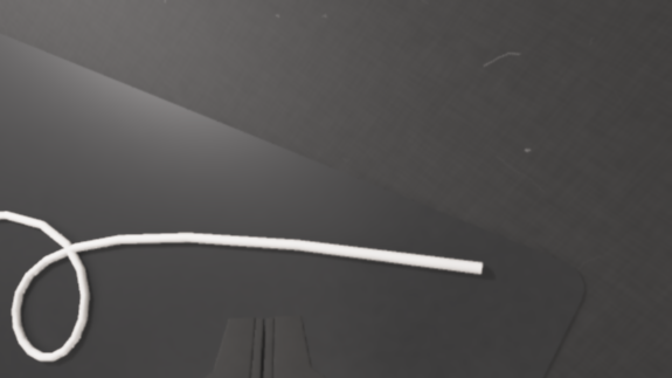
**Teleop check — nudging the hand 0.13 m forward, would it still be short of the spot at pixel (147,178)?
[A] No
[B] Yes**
B

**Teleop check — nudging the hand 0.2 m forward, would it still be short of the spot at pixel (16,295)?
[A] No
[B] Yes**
A

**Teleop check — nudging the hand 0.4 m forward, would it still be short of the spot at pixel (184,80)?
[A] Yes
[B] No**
B

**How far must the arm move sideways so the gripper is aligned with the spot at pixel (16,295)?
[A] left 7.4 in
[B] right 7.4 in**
A

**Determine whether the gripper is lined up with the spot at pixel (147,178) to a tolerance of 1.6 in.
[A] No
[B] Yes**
A

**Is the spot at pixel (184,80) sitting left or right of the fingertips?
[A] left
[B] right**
A

